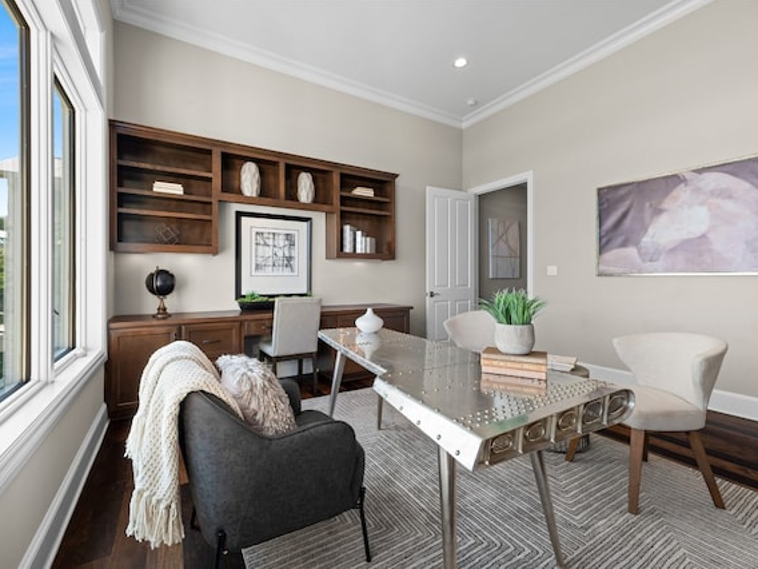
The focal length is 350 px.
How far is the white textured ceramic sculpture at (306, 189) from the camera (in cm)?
385.0
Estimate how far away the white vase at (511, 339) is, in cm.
141.7
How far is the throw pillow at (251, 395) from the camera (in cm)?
132.2
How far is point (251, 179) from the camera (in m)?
3.543
